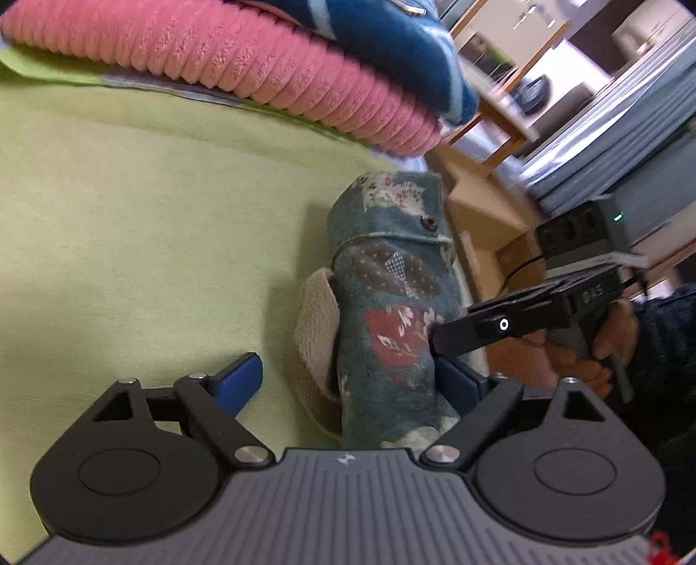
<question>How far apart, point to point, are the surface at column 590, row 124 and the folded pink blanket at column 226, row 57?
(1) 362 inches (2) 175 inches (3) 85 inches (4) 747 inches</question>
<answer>3</answer>
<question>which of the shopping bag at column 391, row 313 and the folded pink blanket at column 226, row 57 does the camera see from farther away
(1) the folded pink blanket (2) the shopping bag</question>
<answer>1</answer>
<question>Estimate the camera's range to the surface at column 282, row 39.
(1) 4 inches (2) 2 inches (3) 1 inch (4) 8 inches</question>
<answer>4</answer>
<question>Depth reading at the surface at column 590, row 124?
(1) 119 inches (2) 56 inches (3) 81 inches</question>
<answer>2</answer>
